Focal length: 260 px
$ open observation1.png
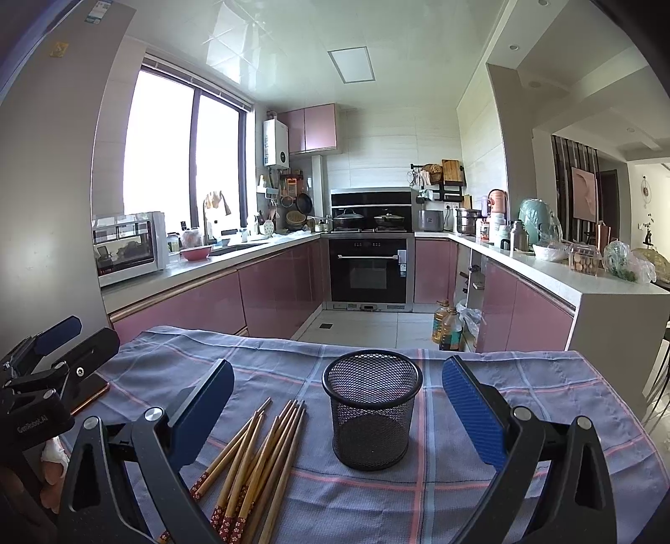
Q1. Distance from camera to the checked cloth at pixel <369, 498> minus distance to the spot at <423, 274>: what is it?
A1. About -2.17 m.

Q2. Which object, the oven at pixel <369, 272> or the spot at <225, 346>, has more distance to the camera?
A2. The oven at pixel <369, 272> is further away.

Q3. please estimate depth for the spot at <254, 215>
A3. I'd estimate 2.32 m.

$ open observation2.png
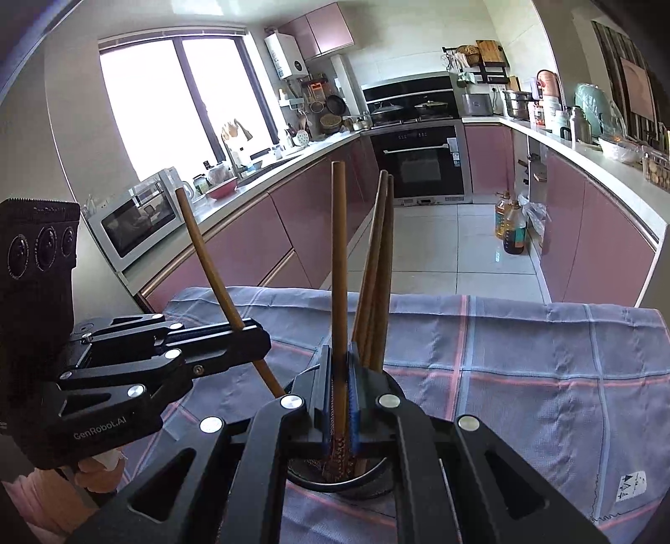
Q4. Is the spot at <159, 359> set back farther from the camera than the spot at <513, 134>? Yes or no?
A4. No

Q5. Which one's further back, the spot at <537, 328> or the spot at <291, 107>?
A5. The spot at <291, 107> is farther.

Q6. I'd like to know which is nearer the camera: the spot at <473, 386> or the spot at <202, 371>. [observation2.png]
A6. It's the spot at <202, 371>.

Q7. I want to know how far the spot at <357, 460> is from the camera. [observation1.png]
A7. That's 0.20 m.

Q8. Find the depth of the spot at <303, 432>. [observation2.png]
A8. 0.07 m.

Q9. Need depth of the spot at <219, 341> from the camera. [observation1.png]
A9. 0.48 m.

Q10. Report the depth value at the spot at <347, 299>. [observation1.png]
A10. 2.60 m from the camera.

